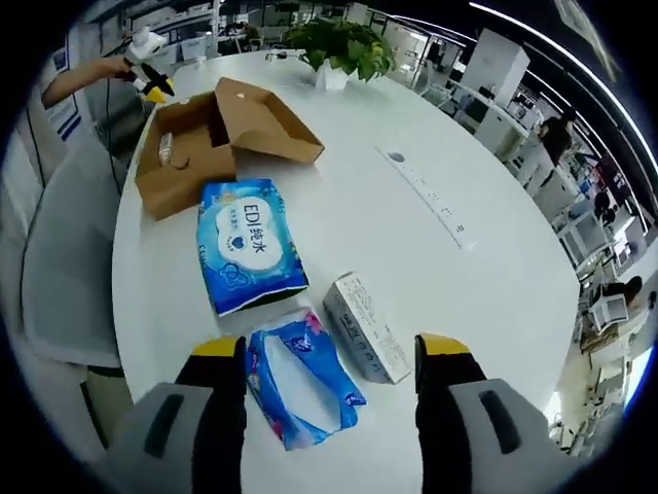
[request] depth of the spot at (246, 322)
[reply] Around 23 cm.
[request] Quick one: depth of the soft blue tissue pack at (298, 380)?
[reply] Around 15 cm.
